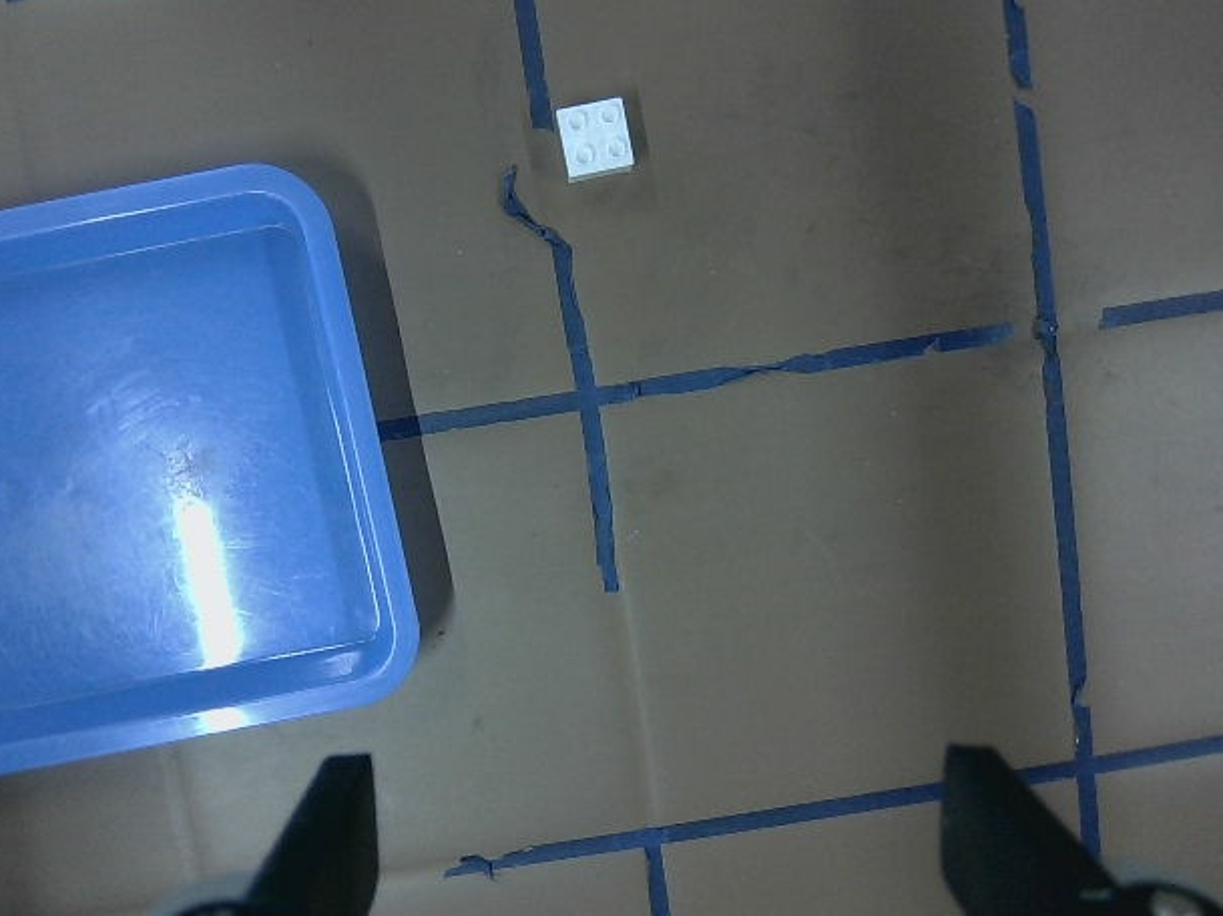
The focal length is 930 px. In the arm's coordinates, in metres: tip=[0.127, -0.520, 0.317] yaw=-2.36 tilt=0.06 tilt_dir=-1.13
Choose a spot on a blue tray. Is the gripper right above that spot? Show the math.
Blue tray: pixel (171, 563)
Spot straight below the gripper: (597, 515)
Gap right in the image: about -0.218 m
Gap up in the image: about -0.019 m
Image right, in the arm's axes = (cos(yaw), sin(yaw)) = (cos(-2.36), sin(-2.36)) = (-0.710, -0.704)
Image up, in the arm's axes = (-sin(yaw), cos(yaw)) = (0.704, -0.710)
Move = gap right * image right + gap up * image up = -0.218 * (-0.710, -0.704) + (-0.019) * (0.704, -0.710) = (0.141, 0.167) m
Target = tip + move = (0.127, -0.520) + (0.141, 0.167) = (0.268, -0.353) m
Distance to move = sqrt(0.141^2 + 0.167^2) = 0.219 m
Lined up (within 0.02 m)? 0.219 >= 0.02, so no
